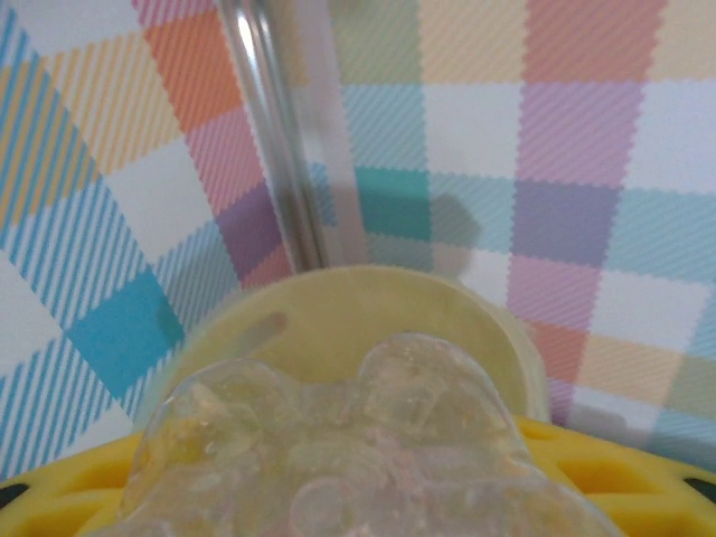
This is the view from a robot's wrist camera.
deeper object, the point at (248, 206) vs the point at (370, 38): The point at (248, 206)
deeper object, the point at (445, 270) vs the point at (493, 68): The point at (445, 270)
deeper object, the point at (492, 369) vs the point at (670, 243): The point at (670, 243)
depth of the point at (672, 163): 34.4 centimetres
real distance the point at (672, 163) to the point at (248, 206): 39.7 centimetres
